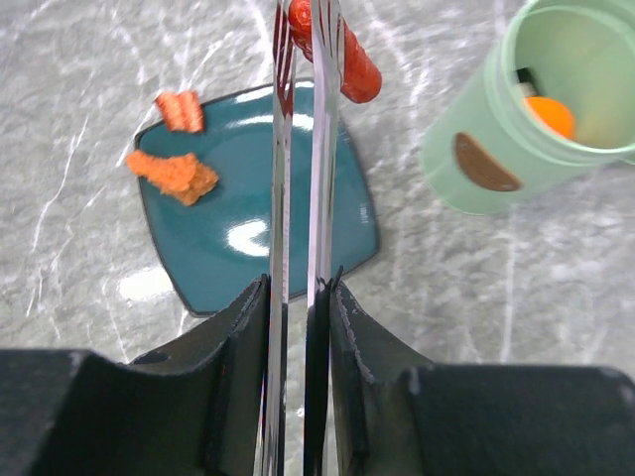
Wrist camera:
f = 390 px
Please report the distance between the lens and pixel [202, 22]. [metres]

~0.375 m.

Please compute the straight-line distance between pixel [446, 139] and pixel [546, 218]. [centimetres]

~14.5 cm.

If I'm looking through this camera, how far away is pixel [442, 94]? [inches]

~14.8 in.

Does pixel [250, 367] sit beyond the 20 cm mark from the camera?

No.

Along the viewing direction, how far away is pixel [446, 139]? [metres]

~0.297 m.

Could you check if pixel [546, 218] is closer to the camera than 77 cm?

Yes.

